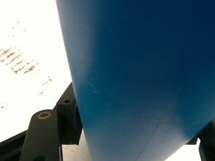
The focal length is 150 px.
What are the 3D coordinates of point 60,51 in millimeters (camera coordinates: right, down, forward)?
(-69, -42, 217)

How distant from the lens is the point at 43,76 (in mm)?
188

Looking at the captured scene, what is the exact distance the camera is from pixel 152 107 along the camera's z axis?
49 mm

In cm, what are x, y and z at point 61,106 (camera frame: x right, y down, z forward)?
(-2.5, 1.4, 7.8)

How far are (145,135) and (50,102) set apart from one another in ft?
0.429

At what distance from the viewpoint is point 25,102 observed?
0.165m

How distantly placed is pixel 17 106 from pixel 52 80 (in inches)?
1.88

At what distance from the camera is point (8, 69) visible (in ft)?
0.635

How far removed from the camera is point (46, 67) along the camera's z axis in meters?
0.197

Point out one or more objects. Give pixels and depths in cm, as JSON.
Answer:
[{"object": "blue bottle", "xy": [155, 67], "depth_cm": 3.8}]

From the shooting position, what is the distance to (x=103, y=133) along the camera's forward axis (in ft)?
0.214

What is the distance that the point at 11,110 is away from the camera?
0.158 metres

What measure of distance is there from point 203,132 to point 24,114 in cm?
16.0

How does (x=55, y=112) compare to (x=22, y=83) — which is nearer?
(x=55, y=112)

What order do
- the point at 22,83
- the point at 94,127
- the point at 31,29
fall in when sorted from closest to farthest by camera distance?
the point at 94,127 → the point at 22,83 → the point at 31,29

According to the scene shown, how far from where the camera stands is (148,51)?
3.6cm

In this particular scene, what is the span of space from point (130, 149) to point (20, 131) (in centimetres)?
12.2

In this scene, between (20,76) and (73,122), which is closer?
(73,122)
